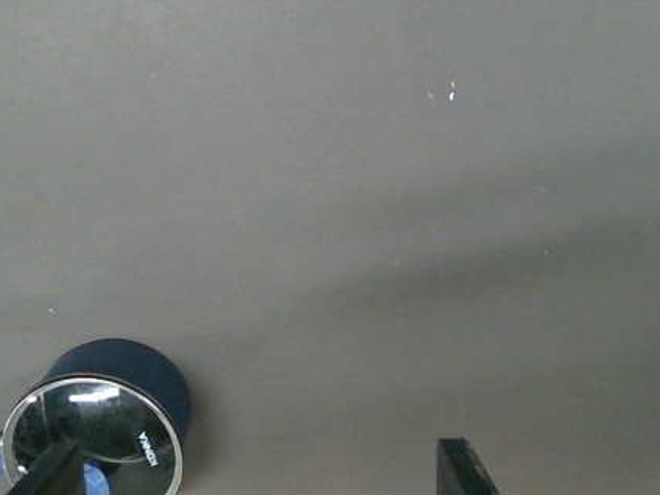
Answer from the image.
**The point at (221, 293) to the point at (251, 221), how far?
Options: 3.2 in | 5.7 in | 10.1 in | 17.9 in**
3.2 in

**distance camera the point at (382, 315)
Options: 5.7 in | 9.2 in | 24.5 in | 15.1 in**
24.5 in

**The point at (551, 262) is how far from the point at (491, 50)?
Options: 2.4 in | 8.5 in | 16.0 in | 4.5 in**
8.5 in

